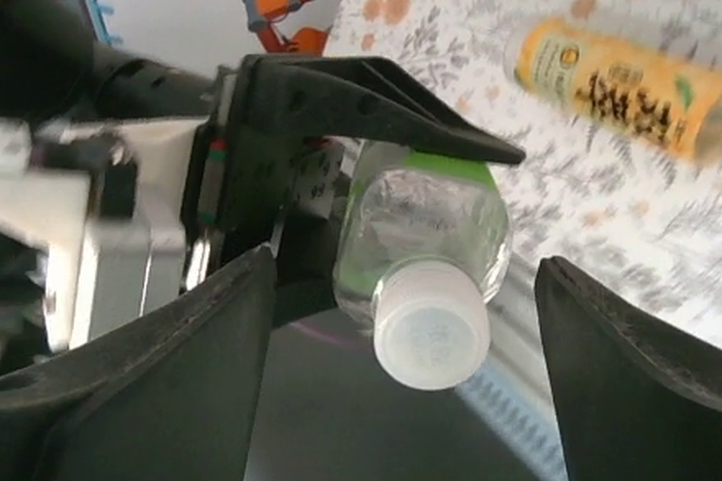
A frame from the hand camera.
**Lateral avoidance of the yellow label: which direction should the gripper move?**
left

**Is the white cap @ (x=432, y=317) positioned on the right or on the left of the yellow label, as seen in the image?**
left

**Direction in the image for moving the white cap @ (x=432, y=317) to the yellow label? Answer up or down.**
up

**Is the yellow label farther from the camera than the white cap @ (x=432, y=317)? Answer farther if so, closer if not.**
farther

